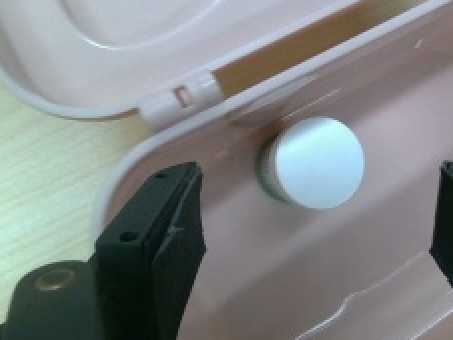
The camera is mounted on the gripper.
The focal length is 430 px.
Q1. I'm curious how wide the white cap at (316, 161) is. Use centimeters. Leave out the unit.
A1. 4.2

Q2. What's the range from the camera to the lid at (110, 11) (centimeters)? Leave out the unit.
A2. 13.5

